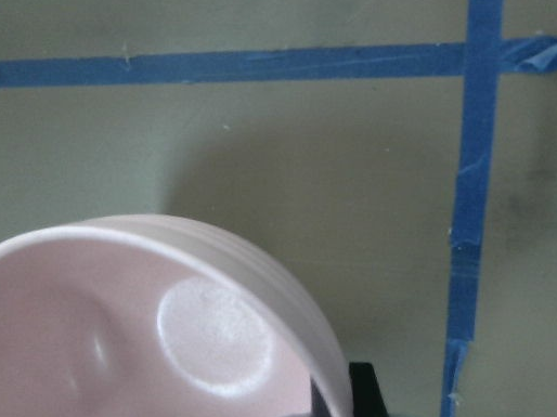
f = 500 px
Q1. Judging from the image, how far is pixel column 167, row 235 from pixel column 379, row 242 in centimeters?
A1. ~7.6 centimeters

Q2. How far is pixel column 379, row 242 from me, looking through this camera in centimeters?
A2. ~17.6 centimeters

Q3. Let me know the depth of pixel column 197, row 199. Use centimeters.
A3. ~18.9 centimeters

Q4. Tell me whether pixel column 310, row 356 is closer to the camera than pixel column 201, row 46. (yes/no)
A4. Yes

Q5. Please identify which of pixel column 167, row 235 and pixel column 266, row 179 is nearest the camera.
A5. Pixel column 167, row 235

